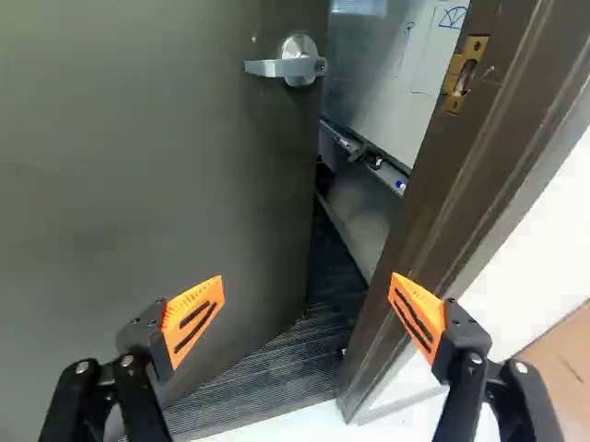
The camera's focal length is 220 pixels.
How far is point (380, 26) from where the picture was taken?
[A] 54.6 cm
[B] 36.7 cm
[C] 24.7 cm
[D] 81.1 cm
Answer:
D
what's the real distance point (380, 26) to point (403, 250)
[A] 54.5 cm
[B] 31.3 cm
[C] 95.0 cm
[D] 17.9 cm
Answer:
C
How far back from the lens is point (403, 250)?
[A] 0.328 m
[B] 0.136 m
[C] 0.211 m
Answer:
A
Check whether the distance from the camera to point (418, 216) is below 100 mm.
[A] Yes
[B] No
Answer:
B
